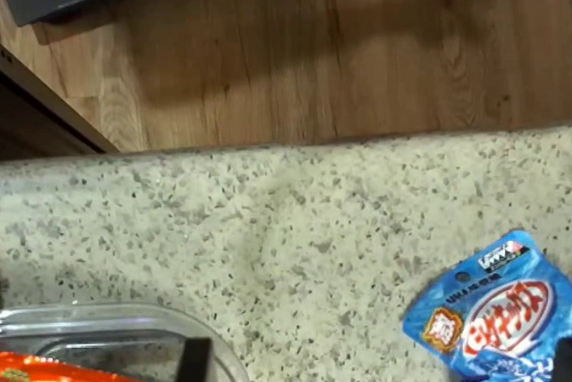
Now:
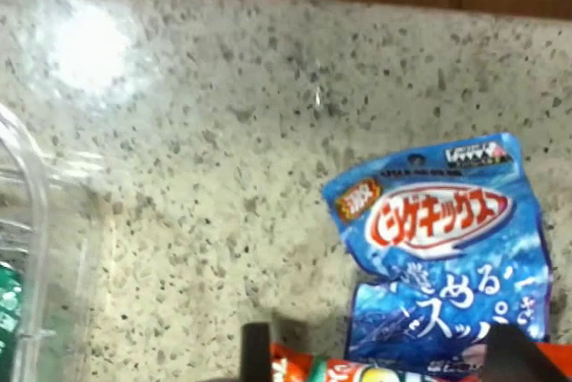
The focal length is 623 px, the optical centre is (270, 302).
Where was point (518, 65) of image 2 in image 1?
[534, 167]
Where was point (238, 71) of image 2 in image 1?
[312, 212]
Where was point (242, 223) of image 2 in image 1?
[341, 337]
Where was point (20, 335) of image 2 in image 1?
out of view
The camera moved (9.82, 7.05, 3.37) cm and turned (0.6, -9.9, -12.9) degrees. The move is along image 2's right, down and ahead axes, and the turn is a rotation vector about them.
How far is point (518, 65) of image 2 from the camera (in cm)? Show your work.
Same point in image 1: (534, 167)
Lens distortion: small
With the camera's turn undone = (534, 167) rotated by (-0.6, 9.9, 12.9) degrees = (697, 242)
Disparity in x = 697 - 518 = 179 px
Pixels from centre = 697 - 270 = 427 px
Depth = (focal length * move right - pixels from centre * move ahead) / disparity = (623 * 9.82 - 427 * 3.37) / 179 = (6117.86 - 1438.99) / 179 = 4678.87 / 179 = 26.1 cm
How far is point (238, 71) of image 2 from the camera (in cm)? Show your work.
Same point in image 1: (312, 212)
Lens distortion: small
With the camera's turn undone = (312, 212) rotated by (-0.6, 9.9, 12.9) degrees = (441, 240)
Disparity in x = 441 - 238 = 203 px
Pixels from centre = 441 - 270 = 171 px
Depth = (focal length * move right - pixels from centre * move ahead) / disparity = (623 * 9.82 - 171 * 3.37) / 203 = (6117.86 - 576.27) / 203 = 5541.59 / 203 = 27.3 cm
